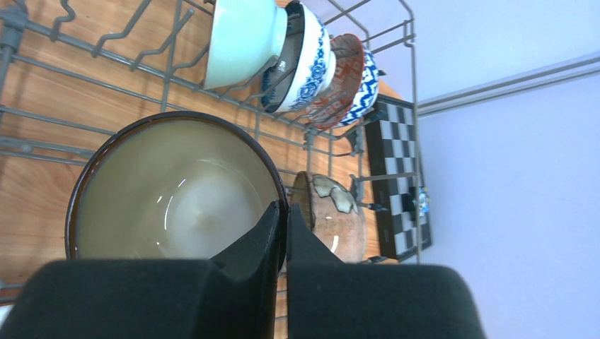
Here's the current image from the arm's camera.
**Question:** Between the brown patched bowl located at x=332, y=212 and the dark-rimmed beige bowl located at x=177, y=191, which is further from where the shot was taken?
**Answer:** The brown patched bowl is the farther one.

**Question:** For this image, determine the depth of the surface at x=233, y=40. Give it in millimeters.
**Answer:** 244 millimeters from the camera.

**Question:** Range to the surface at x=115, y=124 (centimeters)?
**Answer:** That's 28.3 centimeters.

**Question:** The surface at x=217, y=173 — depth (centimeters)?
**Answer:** Estimated at 17.2 centimeters.

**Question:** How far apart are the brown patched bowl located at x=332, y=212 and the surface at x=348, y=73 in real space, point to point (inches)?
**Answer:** approx 6.4 inches

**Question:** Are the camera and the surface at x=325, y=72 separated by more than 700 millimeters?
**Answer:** Nope.

